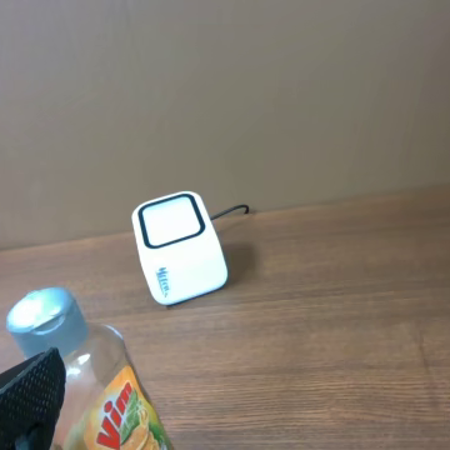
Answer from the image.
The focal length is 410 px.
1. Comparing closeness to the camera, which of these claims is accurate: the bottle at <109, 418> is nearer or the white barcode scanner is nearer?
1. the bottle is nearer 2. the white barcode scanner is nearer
1
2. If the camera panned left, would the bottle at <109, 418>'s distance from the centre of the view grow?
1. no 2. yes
1
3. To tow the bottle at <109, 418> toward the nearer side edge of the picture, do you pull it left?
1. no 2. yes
2
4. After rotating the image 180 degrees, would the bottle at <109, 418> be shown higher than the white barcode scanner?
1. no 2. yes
2
